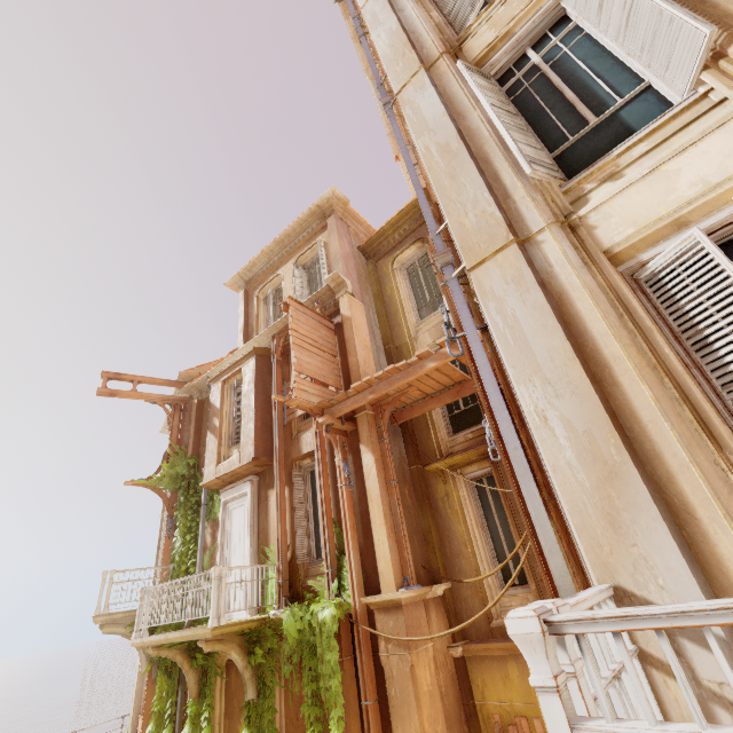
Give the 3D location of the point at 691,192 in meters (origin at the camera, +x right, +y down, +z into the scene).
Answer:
(2.50, -1.34, 2.82)

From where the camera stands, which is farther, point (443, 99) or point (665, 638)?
point (443, 99)

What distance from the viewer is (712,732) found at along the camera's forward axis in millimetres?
1081

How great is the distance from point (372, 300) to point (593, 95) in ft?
29.7

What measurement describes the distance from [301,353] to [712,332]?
797 centimetres

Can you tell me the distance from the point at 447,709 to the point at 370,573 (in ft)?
8.53

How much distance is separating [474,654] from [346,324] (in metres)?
8.17

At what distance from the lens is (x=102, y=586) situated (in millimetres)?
10828

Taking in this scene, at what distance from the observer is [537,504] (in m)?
2.88

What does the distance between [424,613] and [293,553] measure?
11.9ft

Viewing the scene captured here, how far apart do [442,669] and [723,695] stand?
6.76 meters

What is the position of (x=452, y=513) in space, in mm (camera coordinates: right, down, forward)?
(2085, 3548, 8836)

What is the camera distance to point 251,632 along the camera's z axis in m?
8.38

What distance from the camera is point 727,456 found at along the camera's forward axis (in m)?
2.26

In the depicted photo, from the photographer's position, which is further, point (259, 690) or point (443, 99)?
point (259, 690)

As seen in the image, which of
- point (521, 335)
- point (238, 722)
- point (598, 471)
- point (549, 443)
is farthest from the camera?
point (238, 722)

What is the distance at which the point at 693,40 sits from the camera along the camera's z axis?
2.95 m

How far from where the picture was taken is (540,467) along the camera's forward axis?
3.23 meters

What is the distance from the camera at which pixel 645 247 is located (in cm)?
302

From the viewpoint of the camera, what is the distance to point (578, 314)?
2984 millimetres

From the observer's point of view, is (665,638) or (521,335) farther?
(521,335)

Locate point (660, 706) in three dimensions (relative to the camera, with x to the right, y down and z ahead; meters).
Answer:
(1.60, 1.85, 2.00)

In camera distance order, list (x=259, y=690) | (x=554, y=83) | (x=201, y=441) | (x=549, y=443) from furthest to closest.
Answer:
(x=201, y=441), (x=259, y=690), (x=554, y=83), (x=549, y=443)
